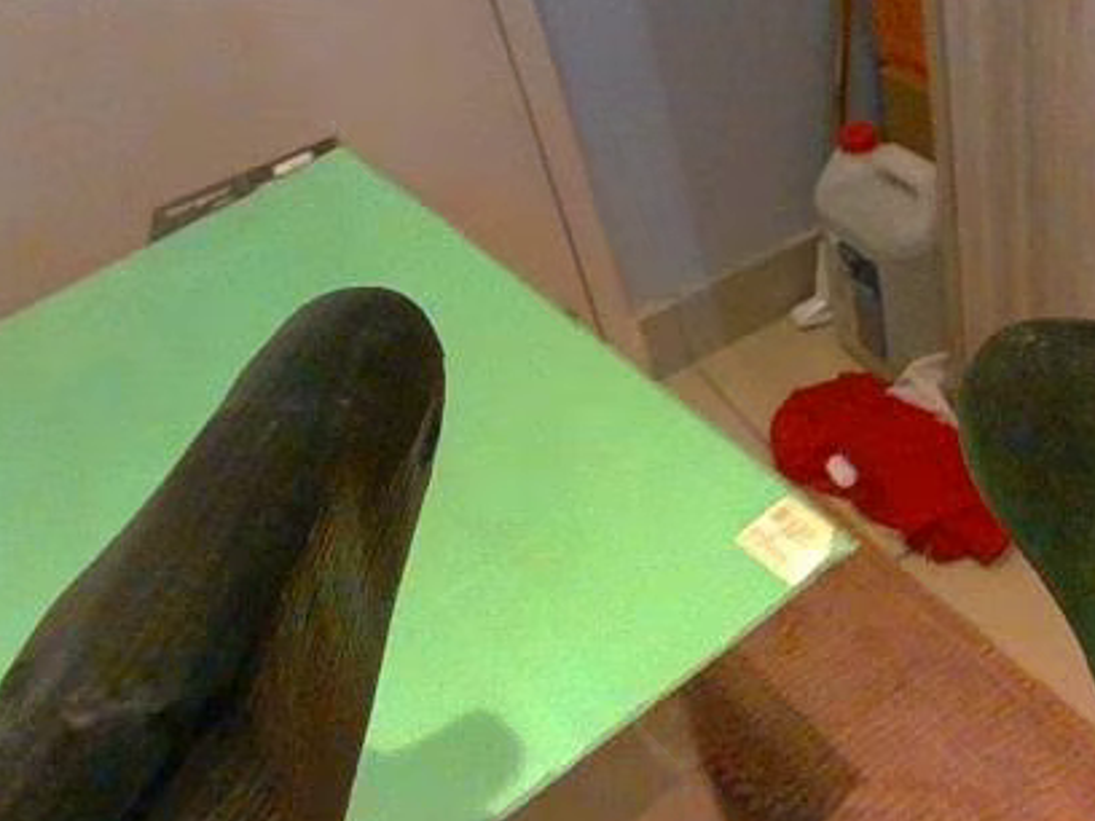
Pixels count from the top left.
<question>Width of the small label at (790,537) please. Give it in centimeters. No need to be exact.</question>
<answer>Around 3 cm.</answer>
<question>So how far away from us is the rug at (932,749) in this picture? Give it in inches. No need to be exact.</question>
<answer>Around 35 in.</answer>
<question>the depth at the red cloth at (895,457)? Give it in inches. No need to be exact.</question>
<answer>Around 42 in.</answer>
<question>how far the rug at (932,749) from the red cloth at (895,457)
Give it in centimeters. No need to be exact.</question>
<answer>Around 29 cm.</answer>
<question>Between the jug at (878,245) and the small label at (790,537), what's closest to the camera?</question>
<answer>The small label.</answer>
